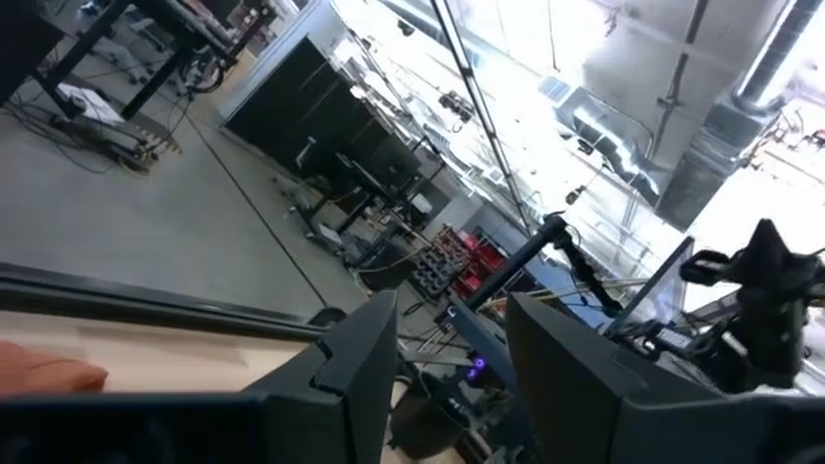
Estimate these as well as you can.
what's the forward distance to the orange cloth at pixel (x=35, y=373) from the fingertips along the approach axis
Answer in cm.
About 10.4 centimeters, forward only.
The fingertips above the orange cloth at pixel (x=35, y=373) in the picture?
Yes.
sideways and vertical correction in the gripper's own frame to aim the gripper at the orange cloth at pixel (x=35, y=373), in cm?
In the gripper's frame, pointing the fingers straight at the orange cloth at pixel (x=35, y=373) calls for a shift of 23.5 centimeters left and 10.4 centimeters down.
